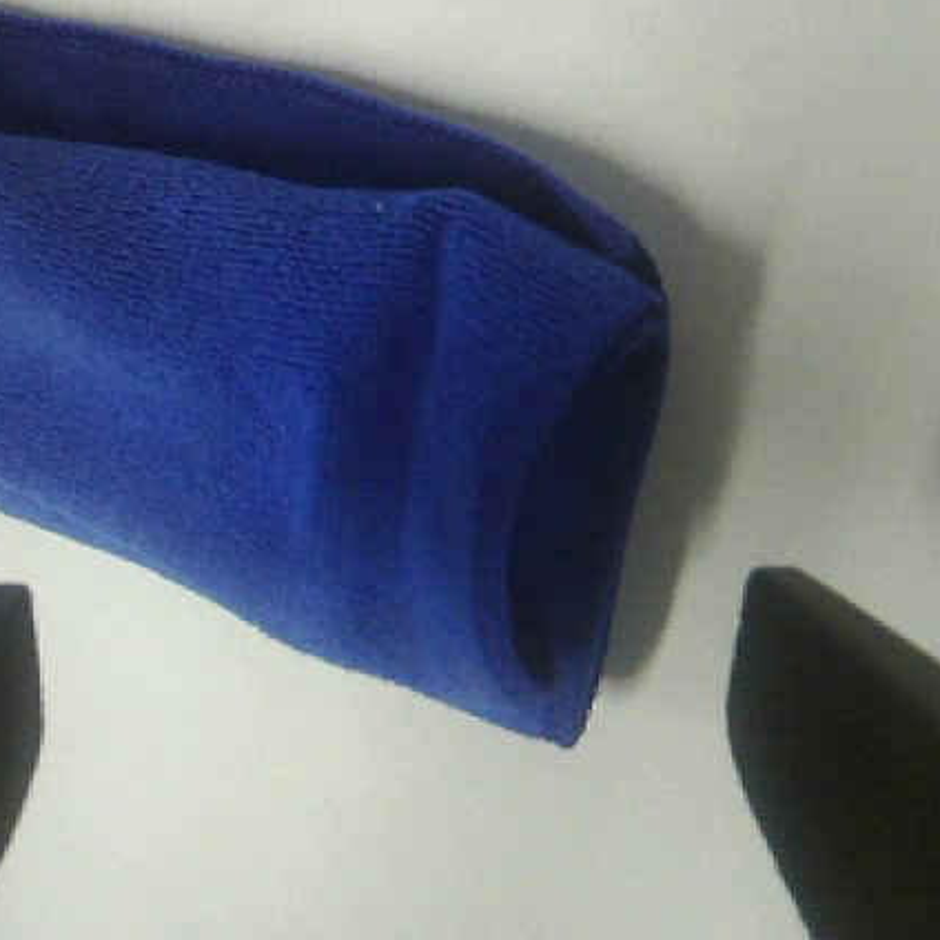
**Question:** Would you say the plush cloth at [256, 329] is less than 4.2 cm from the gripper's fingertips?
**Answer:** no

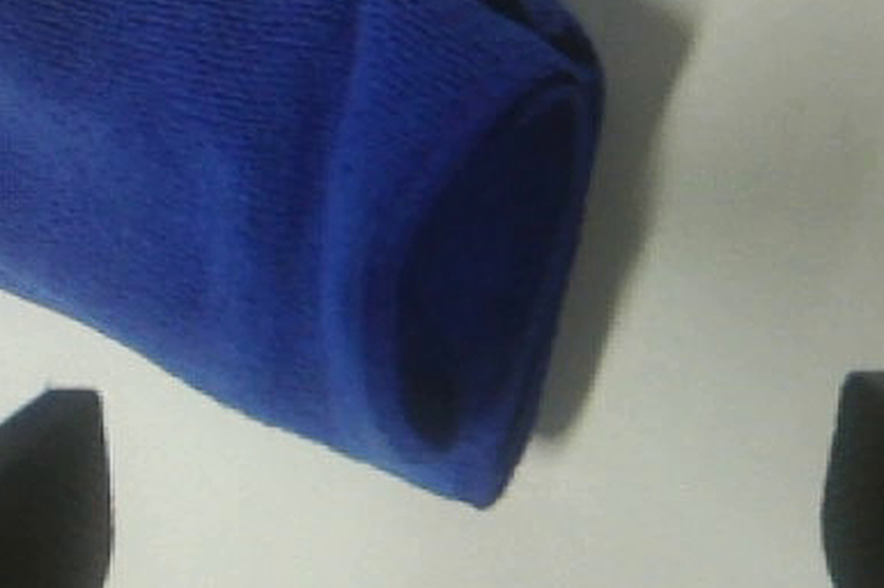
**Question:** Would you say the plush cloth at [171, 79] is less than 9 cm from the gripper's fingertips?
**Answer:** yes

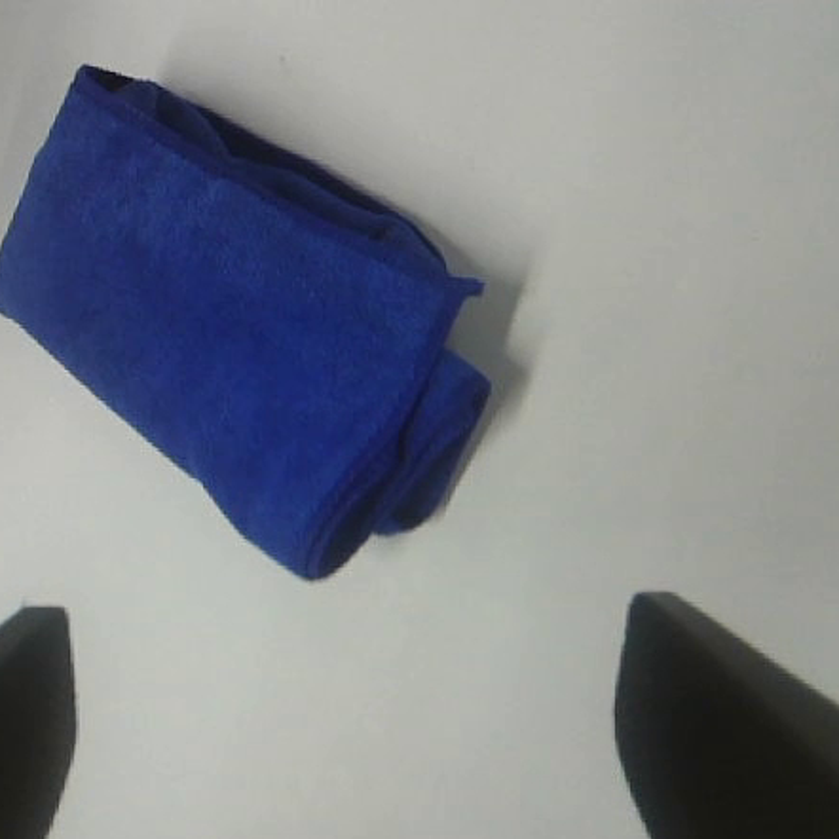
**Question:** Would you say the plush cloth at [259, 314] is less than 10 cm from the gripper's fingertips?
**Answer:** no

